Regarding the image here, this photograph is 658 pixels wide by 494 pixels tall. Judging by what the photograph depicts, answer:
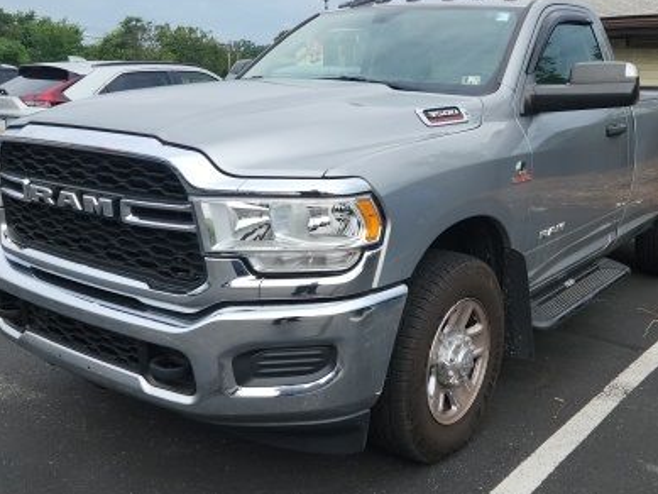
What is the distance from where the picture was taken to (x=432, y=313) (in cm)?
288

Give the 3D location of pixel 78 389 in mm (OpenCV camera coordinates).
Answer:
(-1275, 726, 3999)

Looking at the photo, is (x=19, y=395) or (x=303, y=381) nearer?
(x=303, y=381)

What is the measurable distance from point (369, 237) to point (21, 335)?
1601 mm

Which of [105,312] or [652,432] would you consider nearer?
[105,312]

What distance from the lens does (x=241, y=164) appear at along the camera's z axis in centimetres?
250

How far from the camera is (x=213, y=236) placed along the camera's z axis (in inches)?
97.3

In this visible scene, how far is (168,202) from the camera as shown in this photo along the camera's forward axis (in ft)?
8.39

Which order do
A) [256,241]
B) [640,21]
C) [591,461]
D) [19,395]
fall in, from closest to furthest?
[256,241] → [591,461] → [19,395] → [640,21]

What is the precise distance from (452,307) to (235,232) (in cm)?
100

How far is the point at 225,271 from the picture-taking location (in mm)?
2499

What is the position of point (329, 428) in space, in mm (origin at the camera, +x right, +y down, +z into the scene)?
(2, 638, 2711)

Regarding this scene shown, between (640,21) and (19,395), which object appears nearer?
(19,395)

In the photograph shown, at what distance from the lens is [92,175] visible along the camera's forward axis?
2.80 meters

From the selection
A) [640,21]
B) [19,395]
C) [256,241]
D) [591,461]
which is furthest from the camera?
[640,21]

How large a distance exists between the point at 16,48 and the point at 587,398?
57.2m

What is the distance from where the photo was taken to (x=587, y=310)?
210 inches

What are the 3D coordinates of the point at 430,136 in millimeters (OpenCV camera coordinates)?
(400, -437, 2952)

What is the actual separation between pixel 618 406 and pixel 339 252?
2102mm

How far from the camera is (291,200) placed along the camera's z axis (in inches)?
97.4

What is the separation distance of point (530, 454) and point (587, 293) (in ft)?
4.03

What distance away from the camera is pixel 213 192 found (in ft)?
8.01

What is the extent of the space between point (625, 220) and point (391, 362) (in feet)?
8.80
